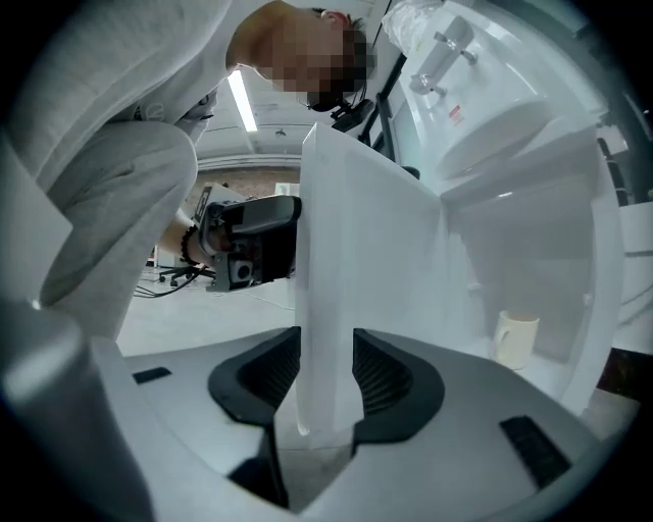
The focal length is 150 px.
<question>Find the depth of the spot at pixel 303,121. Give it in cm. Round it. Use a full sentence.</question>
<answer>Along the camera's viewing axis, the spot at pixel 303,121 is 235 centimeters out.</answer>
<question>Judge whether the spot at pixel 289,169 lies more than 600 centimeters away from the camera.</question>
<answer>No.</answer>
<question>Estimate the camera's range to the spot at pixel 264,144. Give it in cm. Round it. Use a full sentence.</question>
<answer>The z-distance from the camera to the spot at pixel 264,144 is 289 centimeters.</answer>
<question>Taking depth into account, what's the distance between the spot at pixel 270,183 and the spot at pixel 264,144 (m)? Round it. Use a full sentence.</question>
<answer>The spot at pixel 270,183 and the spot at pixel 264,144 are 0.91 meters apart.</answer>
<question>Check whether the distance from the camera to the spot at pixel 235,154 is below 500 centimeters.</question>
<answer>Yes.</answer>
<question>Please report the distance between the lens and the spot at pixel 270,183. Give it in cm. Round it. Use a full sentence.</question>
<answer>In camera coordinates, the spot at pixel 270,183 has a depth of 327 centimeters.</answer>
